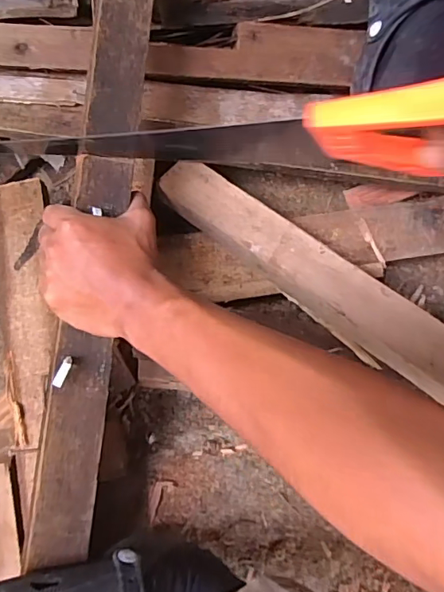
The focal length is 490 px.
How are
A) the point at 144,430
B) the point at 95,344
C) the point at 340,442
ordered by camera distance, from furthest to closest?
the point at 144,430
the point at 95,344
the point at 340,442

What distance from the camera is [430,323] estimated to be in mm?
492

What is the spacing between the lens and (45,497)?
1.288 feet

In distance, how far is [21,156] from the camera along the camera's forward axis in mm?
521

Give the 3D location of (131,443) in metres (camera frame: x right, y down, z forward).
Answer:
(-0.098, 0.151, 0.538)

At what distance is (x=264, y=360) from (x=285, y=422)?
36 millimetres

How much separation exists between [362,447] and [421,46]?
15.49 inches

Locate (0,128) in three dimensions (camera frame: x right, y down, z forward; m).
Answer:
(-0.226, -0.170, 0.451)

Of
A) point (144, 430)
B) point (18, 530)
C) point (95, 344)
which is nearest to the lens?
point (95, 344)

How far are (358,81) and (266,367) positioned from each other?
374mm

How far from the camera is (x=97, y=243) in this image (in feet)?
1.177

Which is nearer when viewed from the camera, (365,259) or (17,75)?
(17,75)

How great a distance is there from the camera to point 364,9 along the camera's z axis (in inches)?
20.64

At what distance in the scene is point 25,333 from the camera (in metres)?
0.452

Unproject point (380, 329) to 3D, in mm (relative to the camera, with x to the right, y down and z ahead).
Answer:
(145, 27, 488)

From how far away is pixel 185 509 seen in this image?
53.3 cm

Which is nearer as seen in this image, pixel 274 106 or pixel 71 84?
pixel 71 84

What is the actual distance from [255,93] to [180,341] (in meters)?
0.354

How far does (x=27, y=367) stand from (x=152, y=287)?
0.180 m

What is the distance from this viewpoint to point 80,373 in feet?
1.302

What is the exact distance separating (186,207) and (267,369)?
0.925 feet

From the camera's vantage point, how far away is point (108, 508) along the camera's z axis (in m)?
0.498

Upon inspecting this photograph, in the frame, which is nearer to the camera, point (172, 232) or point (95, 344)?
point (95, 344)
